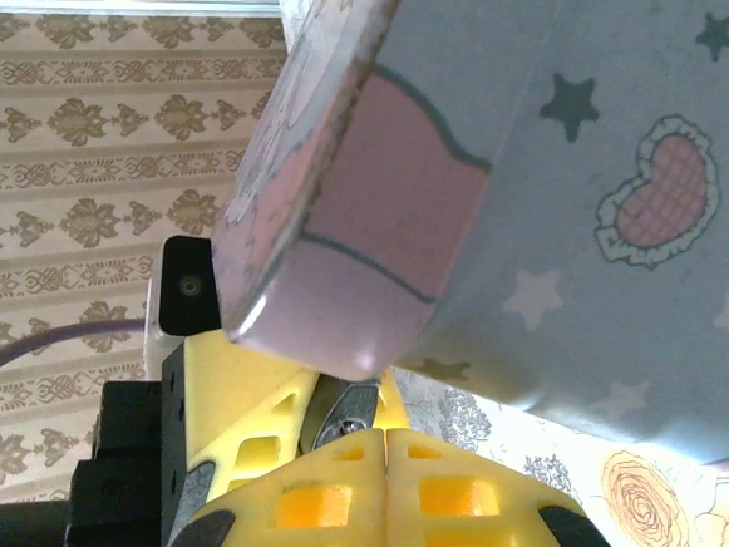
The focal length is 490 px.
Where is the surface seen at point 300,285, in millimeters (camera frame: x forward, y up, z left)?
(63, -2, 8)

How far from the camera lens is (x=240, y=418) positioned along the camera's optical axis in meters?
0.109

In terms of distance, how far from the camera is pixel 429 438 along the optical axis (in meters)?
0.085

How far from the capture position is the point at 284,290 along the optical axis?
63 millimetres

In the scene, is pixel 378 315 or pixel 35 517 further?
pixel 35 517

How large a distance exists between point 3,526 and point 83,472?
0.234 ft

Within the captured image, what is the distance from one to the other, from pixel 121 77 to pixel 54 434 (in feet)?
1.615

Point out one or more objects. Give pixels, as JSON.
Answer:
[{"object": "tin", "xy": [602, 156]}]

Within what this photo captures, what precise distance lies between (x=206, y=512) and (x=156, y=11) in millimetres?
821

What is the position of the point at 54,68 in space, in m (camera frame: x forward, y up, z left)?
(0.678, 0.283, 0.427)

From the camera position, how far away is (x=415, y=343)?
0.069m

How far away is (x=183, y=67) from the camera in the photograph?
0.724m

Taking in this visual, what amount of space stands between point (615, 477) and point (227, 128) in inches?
27.24

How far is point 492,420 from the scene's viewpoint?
26.3 cm

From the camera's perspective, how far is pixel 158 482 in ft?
0.499

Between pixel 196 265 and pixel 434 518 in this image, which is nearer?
pixel 434 518

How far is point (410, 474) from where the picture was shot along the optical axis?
0.238 ft
